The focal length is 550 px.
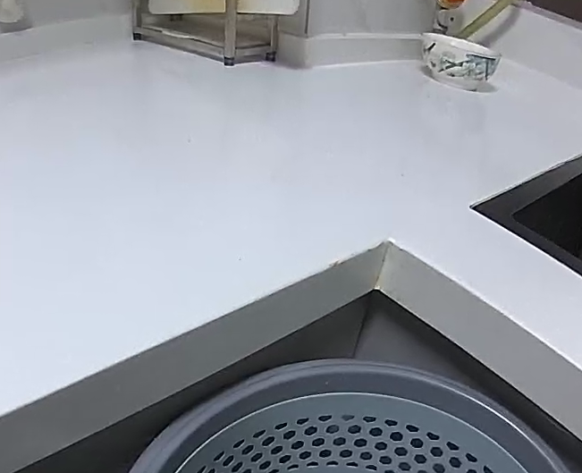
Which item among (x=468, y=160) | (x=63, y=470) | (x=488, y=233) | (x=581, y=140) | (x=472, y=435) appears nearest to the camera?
(x=63, y=470)

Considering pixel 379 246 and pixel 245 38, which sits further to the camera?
pixel 245 38

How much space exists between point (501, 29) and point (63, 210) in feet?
2.479

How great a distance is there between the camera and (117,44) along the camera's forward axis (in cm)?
73.6

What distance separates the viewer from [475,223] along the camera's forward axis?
0.365 m

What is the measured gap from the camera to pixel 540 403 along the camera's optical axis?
0.897 ft

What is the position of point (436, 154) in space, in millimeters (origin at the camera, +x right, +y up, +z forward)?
(131, 75, 475)

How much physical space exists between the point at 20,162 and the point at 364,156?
0.264 meters

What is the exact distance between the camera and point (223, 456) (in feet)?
0.971

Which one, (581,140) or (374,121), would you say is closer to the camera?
(374,121)

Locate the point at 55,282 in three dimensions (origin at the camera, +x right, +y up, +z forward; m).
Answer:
(-0.113, -0.021, 0.248)

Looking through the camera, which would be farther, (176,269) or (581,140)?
(581,140)

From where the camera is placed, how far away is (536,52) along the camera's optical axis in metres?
0.768

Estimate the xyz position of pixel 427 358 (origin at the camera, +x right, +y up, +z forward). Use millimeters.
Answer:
(93, -78, 353)

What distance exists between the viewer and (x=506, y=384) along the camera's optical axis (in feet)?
1.014

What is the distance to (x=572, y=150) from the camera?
0.591 meters

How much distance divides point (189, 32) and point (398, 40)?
0.315 meters

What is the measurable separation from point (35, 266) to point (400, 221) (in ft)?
0.726

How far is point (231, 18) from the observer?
0.622 metres

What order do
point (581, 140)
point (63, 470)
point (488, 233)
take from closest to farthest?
point (63, 470), point (488, 233), point (581, 140)

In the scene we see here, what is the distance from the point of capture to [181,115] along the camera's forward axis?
0.474 meters

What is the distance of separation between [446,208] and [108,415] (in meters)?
0.267

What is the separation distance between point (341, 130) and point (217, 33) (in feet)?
1.032
